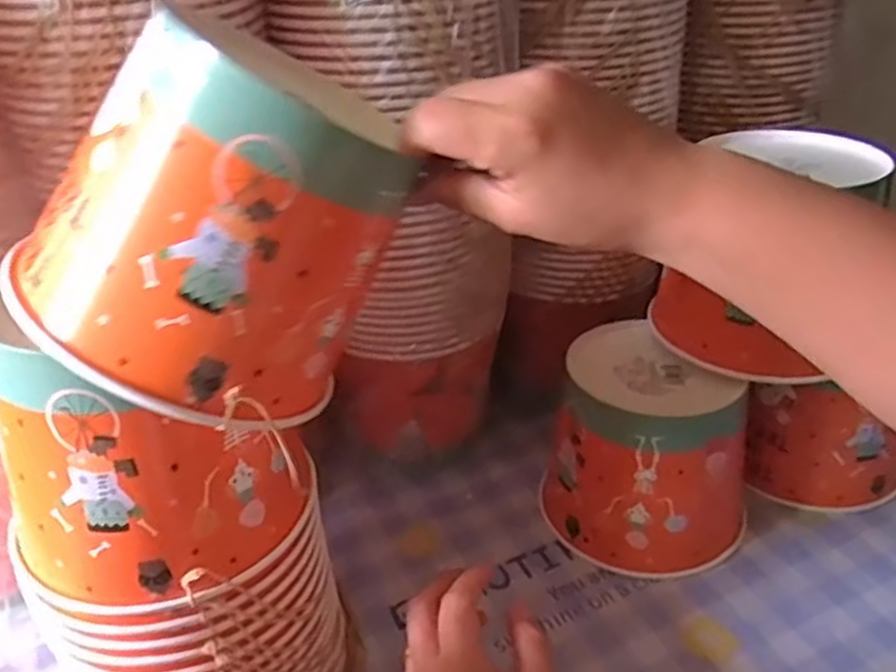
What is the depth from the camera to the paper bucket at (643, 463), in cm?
55.8
